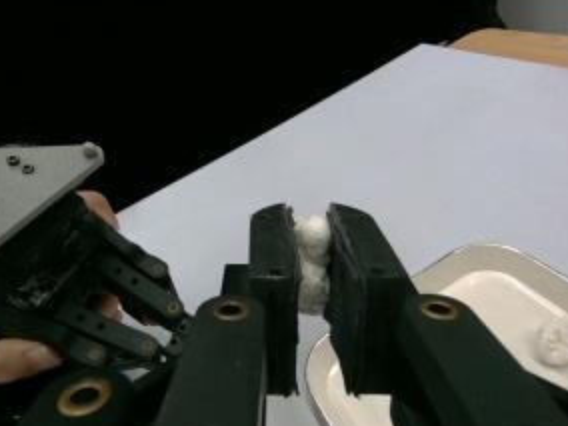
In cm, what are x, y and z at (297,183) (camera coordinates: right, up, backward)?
(1.3, 3.0, -44.4)

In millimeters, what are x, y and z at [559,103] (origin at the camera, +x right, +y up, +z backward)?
(243, 97, -390)

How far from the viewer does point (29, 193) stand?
163 mm

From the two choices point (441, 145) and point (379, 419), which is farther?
point (441, 145)

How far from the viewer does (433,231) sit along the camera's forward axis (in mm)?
325

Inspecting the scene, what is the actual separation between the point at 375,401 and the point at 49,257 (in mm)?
183

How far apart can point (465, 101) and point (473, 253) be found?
231mm

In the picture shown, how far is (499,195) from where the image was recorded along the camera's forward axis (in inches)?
12.98

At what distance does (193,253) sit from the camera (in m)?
0.41

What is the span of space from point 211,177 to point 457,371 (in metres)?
0.48

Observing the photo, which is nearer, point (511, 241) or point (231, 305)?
point (231, 305)

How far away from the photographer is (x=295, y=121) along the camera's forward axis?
56.1cm

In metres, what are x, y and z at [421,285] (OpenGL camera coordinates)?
(0.085, -0.045, -0.274)

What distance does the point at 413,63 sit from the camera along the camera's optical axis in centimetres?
57.3

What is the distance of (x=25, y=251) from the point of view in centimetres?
17.8

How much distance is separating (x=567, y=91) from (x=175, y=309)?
1.298ft

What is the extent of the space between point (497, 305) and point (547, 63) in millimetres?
340

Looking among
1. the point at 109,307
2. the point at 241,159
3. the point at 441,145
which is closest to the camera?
the point at 109,307

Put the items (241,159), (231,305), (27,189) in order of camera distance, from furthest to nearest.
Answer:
(241,159)
(27,189)
(231,305)

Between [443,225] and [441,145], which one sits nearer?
[443,225]

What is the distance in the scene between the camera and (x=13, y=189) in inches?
6.39

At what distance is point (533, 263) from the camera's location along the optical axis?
0.25 metres

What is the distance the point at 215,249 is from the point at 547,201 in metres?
0.27
